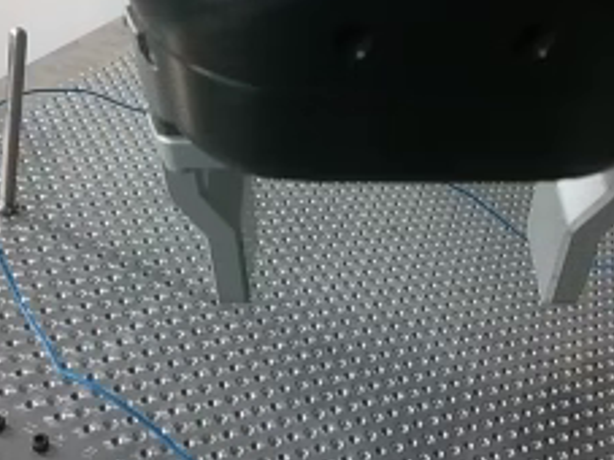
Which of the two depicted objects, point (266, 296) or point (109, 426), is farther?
point (266, 296)

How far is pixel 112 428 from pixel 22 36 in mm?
287

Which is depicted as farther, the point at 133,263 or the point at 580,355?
the point at 580,355

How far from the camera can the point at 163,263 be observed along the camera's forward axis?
0.678m

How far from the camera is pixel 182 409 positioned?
21.89 inches

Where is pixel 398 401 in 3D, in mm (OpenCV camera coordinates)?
(69, 129, 615)

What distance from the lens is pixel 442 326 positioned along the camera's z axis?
0.706 meters

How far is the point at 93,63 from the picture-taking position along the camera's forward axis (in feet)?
3.068

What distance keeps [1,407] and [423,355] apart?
321mm

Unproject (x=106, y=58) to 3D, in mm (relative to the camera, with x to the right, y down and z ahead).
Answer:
(-229, -197, 958)

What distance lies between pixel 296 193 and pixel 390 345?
21.8cm

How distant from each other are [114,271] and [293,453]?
211 mm

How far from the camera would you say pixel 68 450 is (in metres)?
0.506

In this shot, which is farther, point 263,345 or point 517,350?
point 517,350

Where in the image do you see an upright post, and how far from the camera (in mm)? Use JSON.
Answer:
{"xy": [14, 115], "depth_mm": 634}

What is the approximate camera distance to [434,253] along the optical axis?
0.799m

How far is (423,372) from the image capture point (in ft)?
2.134

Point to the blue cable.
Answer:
[20,299]

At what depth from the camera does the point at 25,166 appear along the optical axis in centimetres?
73.9
